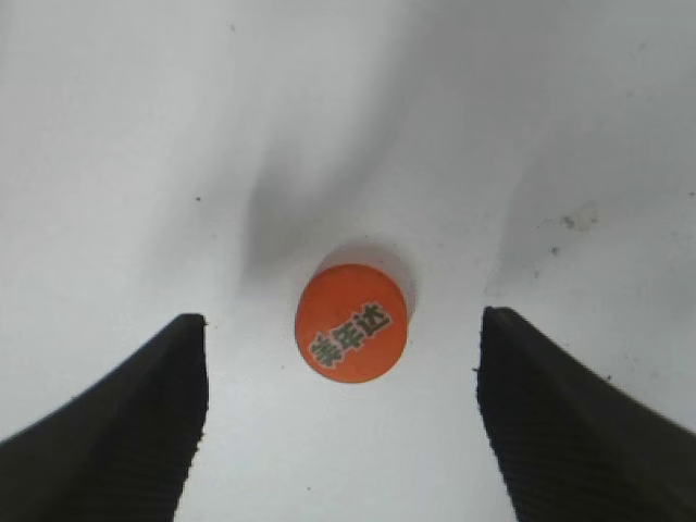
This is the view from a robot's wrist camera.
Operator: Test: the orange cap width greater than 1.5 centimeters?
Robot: yes
